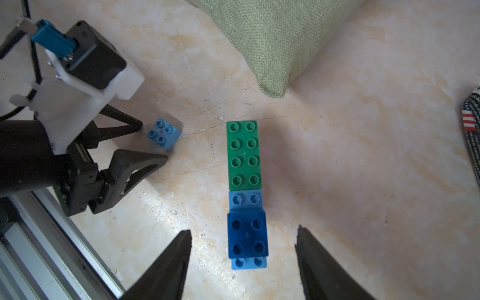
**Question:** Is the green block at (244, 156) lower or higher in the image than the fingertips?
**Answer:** higher

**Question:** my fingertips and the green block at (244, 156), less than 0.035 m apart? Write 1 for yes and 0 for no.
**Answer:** 0

